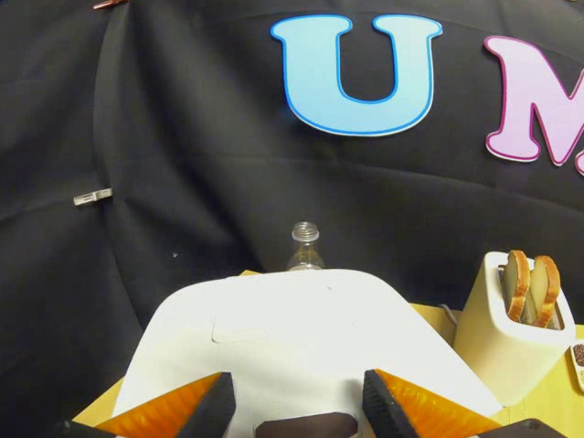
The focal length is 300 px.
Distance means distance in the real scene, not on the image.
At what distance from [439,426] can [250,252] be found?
628mm

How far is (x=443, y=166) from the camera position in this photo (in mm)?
474

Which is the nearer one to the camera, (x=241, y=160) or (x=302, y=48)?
(x=302, y=48)

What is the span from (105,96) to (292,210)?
0.635 meters

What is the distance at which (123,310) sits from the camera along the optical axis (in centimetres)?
78.0

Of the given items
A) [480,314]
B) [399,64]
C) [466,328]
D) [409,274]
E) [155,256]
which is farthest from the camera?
[155,256]

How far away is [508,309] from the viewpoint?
0.262 m

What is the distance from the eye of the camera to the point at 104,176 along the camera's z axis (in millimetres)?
692

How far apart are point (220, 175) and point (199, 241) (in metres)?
0.224

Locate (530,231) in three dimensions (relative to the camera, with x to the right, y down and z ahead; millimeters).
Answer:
(466, 9, 435)

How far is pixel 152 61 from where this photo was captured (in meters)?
0.575

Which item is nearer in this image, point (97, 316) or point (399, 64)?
point (399, 64)

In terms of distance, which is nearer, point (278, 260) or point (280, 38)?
point (280, 38)

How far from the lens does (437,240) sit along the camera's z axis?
523 millimetres

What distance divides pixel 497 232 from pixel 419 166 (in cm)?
21.3

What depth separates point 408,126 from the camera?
0.473m

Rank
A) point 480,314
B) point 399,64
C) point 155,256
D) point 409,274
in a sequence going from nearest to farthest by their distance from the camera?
point 480,314 → point 399,64 → point 409,274 → point 155,256

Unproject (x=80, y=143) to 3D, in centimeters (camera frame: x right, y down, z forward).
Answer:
(-56.2, -25.4, 61.6)

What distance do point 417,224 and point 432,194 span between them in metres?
0.074

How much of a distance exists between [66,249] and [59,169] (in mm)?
239

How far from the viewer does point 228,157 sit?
1.982 feet

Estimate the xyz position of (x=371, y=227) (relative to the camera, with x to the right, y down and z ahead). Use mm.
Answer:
(156, 16, 559)

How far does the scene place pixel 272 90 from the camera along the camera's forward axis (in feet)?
1.744
